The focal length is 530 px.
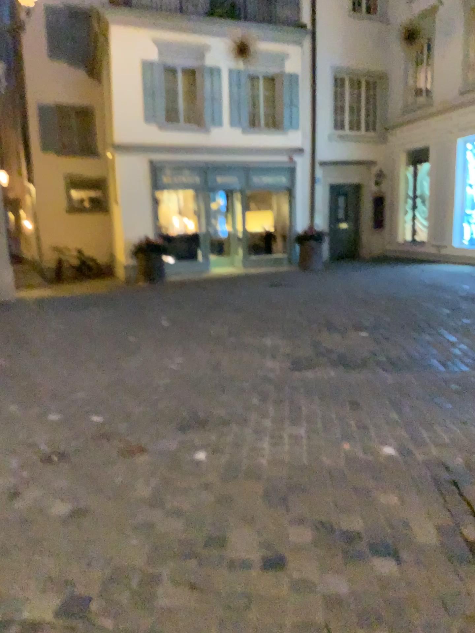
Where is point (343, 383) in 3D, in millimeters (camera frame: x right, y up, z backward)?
(827, -568, -4082)

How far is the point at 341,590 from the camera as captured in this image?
6.05ft

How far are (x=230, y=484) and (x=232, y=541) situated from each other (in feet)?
1.42

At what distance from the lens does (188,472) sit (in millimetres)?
2691

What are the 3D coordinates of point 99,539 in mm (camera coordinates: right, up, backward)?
(-562, -939, -2168)

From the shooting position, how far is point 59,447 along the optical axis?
9.91 feet

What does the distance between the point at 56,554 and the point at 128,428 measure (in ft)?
4.04

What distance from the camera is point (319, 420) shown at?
131 inches

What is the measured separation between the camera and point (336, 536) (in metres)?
2.14

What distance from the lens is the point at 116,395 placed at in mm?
3936

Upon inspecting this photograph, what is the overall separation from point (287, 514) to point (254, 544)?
9.5 inches

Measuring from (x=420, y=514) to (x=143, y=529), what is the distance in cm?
118

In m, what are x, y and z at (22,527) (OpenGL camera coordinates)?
(-0.92, -0.93, -2.27)

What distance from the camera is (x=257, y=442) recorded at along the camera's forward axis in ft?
9.90

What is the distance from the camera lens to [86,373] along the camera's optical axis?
455cm

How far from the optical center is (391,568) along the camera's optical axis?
1945mm

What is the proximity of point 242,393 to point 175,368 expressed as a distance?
931 millimetres
